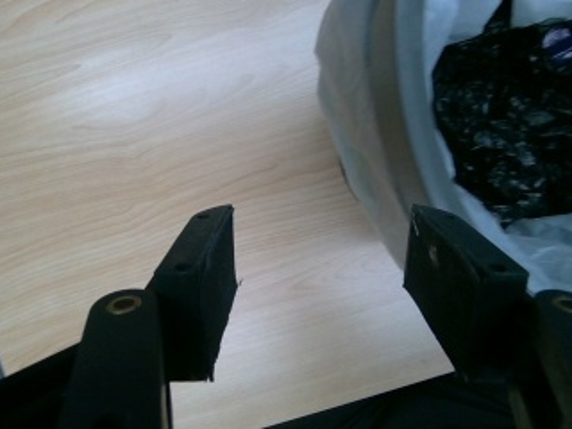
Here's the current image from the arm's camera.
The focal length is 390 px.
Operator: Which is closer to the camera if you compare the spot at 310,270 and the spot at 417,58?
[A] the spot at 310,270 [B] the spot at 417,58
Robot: [B]
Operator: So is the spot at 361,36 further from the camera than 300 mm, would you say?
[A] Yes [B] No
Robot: [B]
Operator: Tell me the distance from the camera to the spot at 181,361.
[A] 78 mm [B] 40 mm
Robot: [A]
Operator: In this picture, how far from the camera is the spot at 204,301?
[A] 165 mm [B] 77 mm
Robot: [B]
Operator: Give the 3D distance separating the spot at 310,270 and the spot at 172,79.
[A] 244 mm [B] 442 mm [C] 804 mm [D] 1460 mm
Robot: [A]
